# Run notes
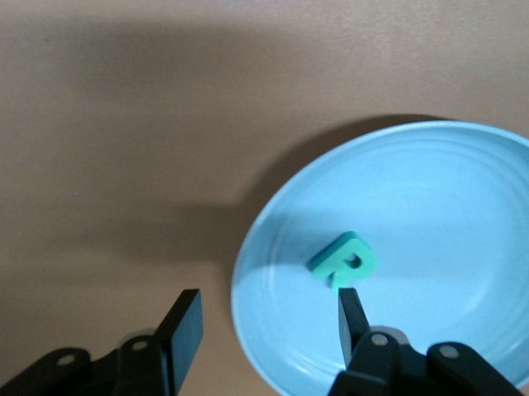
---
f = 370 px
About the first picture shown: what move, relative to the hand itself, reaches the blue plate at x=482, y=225 right: 0.117 m; up: 0.023 m; forward: 0.043 m
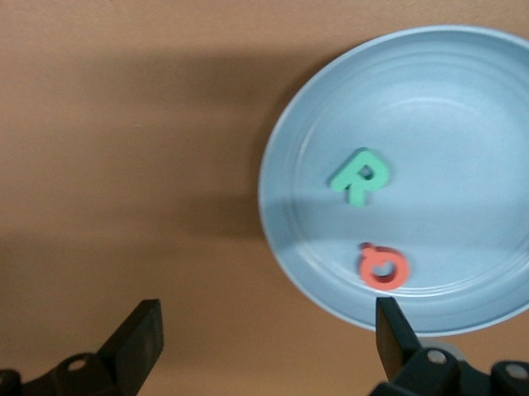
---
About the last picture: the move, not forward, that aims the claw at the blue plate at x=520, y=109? right: 0.139 m; up: 0.088 m
